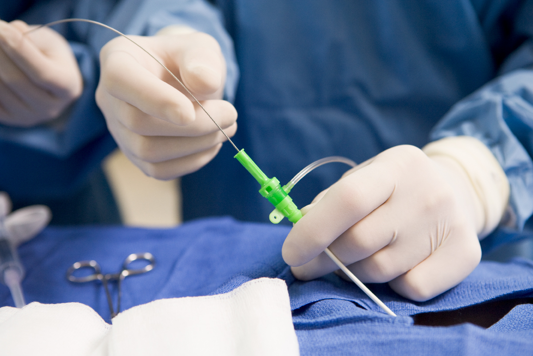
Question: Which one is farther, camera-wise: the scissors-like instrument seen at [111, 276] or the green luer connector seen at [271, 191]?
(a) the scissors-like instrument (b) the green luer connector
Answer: (a) the scissors-like instrument

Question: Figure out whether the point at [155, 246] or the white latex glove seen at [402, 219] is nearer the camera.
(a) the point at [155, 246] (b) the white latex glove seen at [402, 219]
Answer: (b) the white latex glove seen at [402, 219]

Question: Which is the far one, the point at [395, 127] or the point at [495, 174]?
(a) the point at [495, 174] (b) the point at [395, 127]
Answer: (b) the point at [395, 127]

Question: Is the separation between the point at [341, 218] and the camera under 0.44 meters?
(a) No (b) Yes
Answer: (b) Yes

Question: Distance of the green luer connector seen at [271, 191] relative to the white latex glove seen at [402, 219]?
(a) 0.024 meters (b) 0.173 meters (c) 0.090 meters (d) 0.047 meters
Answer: (c) 0.090 meters

